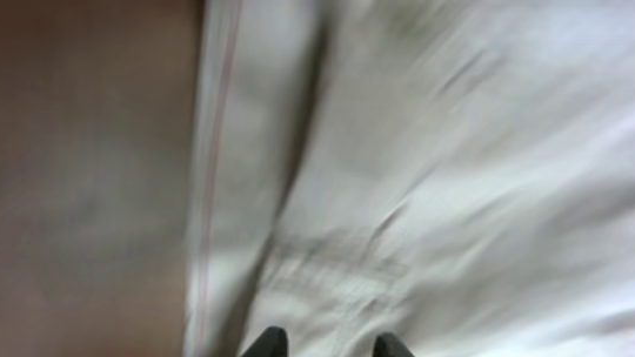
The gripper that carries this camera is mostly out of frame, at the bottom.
How far apart sideways are the gripper tips and the cloth @ (485, 228), and in what direction (cm)? A rough figure will do. Tell me briefly. Answer: Roughly 8 cm right for the cloth @ (485, 228).
What distance along the pointing axis separates the jaws from the cloth @ (485, 228) (cm)? A rough figure will do. Tell me briefly. Answer: The cloth @ (485, 228): 10 cm.
